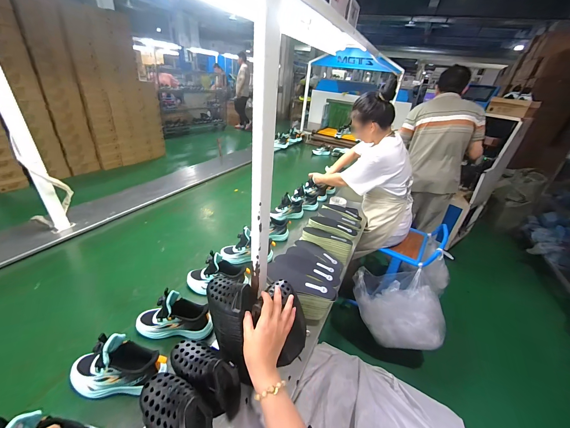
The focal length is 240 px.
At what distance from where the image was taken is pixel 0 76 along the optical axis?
2.310 feet

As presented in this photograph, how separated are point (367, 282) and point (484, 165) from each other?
53.58 inches

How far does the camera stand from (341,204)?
3.838 feet

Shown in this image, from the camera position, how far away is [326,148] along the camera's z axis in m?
2.317

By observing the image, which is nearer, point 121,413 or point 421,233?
point 121,413

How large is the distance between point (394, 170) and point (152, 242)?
111.3 cm

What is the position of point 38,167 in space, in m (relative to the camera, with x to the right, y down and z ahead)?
(-0.852, -0.159, 0.830)

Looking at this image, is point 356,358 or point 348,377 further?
point 356,358

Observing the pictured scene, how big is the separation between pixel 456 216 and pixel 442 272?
0.606 metres

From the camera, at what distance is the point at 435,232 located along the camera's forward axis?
1395mm

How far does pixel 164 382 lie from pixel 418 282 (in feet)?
3.682

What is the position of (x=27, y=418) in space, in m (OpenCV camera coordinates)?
(-0.415, 0.330, 0.387)

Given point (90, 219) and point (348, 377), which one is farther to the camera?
point (90, 219)

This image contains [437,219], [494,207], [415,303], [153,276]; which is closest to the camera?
[153,276]

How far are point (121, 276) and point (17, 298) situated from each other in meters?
0.251

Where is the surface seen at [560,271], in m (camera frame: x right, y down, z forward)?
(1.851, 0.387, 1.619)

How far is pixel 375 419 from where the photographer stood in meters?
0.742

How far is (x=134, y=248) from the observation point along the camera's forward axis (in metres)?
0.936

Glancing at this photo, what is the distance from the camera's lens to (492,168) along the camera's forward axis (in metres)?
1.720

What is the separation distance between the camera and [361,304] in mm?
1226

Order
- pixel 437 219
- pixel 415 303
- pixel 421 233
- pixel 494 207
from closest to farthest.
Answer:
pixel 415 303 < pixel 421 233 < pixel 437 219 < pixel 494 207

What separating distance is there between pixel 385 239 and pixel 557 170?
180.6 centimetres

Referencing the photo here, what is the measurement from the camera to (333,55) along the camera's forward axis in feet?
7.247
